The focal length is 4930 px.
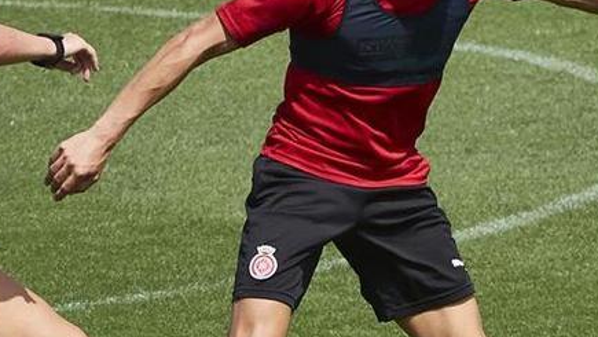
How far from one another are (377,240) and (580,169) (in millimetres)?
11395

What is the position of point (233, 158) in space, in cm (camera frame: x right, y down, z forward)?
(-37, -5, 2775)

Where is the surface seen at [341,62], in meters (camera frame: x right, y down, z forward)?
(0.14, -0.34, 15.73)

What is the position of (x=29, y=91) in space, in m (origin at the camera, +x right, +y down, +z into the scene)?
(-1.69, -0.48, 30.97)

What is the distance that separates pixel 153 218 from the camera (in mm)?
25491

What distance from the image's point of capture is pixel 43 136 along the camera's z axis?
28.8 metres

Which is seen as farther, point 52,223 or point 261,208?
point 52,223

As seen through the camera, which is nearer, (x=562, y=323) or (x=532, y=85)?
(x=562, y=323)

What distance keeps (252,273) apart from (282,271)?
0.10m

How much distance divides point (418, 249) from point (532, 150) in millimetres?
12239

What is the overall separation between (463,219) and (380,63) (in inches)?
383

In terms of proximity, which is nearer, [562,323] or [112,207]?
[562,323]

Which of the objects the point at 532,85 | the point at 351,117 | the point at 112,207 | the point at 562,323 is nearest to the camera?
the point at 351,117

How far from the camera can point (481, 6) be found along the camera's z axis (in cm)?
3493

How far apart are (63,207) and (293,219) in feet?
33.6

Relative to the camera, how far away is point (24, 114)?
97.9 feet

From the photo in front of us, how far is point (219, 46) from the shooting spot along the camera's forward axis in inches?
604

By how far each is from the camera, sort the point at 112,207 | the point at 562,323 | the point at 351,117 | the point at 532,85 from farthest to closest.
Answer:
the point at 532,85 > the point at 112,207 > the point at 562,323 > the point at 351,117

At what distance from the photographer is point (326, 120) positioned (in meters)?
15.9

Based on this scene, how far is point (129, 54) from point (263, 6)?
17.6m

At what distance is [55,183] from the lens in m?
14.7

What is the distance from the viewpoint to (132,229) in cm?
2509

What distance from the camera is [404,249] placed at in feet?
52.4
